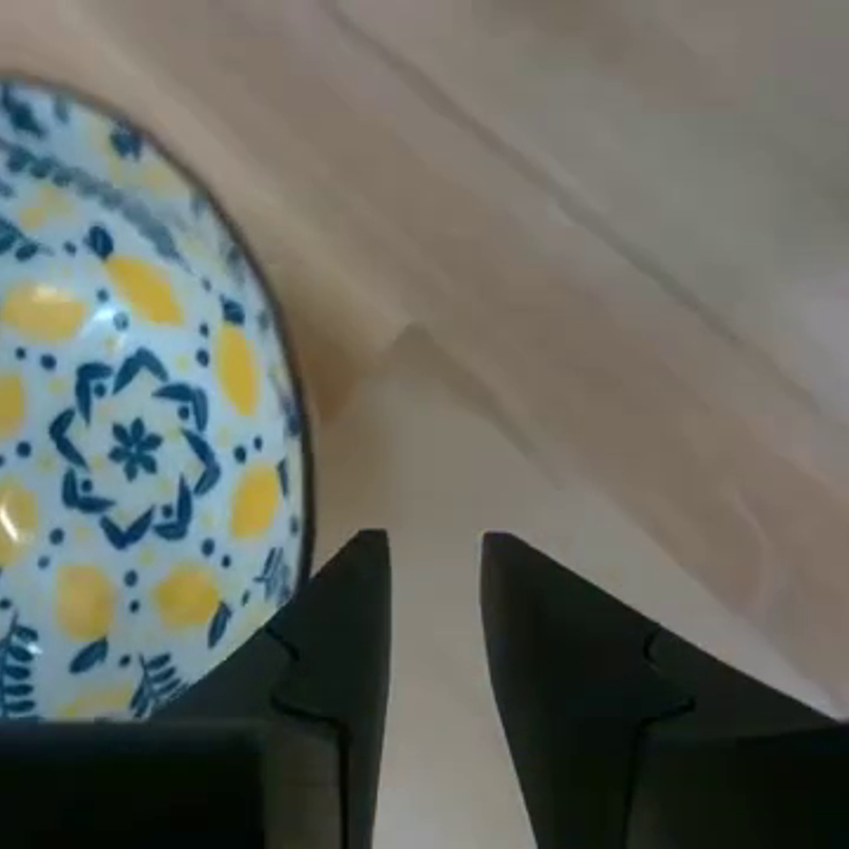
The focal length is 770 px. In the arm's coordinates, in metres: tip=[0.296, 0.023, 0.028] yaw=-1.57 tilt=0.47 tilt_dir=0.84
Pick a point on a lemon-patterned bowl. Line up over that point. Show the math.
Lemon-patterned bowl: pixel (5, 446)
Where the gripper would land: (489, 521)
Offset right in the image ≈ -0.102 m
Offset up in the image ≈ 0.012 m
Image right, in the arm's axes = (cos(yaw), sin(yaw)) = (cos(-1.57), sin(-1.57)) = (0.001, -1.000)
Image up, in the arm's axes = (-sin(yaw), cos(yaw)) = (1.000, 0.001)
Move = offset right × image right + offset up × image up = -0.102 × (0.001, -1.000) + 0.012 × (1.000, 0.001) = (0.012, 0.102) m
New position = tip + move = (0.296, 0.023) + (0.012, 0.102) = (0.308, 0.125) m
Length of the move = √(0.012² + 0.102²) = 0.103 m
Lined up already (within 0.02 m)? 0.103 ≥ 0.02, so no
